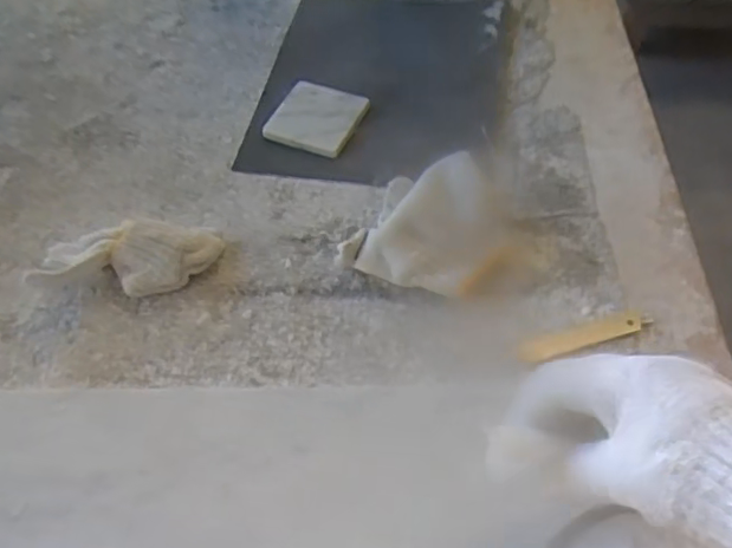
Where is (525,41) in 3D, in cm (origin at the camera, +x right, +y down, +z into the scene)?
(16.4, -23.9, 67.7)

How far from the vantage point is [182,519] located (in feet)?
1.346

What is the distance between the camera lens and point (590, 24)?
0.691 metres

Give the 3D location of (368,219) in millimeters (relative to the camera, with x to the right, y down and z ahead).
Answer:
(2, -47, 558)

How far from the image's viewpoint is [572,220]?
54.6cm

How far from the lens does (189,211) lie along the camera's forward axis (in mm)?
573

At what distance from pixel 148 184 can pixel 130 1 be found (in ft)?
0.943

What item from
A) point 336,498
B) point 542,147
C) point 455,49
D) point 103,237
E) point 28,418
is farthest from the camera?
point 455,49

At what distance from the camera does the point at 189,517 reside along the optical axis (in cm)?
41.1

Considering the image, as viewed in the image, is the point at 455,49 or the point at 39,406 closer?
the point at 39,406

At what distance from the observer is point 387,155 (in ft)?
1.954

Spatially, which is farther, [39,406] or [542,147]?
[542,147]

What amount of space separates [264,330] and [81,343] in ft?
0.462

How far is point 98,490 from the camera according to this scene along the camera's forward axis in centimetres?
42.9

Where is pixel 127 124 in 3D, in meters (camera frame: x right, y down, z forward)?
(-0.233, -0.146, 0.644)

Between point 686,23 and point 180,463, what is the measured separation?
1.690m

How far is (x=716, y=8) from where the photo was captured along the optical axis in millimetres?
1622

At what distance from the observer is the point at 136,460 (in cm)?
44.3

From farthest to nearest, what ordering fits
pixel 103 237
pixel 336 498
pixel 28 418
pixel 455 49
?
pixel 455 49 → pixel 103 237 → pixel 28 418 → pixel 336 498

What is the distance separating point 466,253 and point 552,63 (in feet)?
0.889

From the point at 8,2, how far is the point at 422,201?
59.0 centimetres

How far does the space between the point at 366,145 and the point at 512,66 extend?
0.577ft

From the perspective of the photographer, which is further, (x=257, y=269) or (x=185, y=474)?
(x=257, y=269)
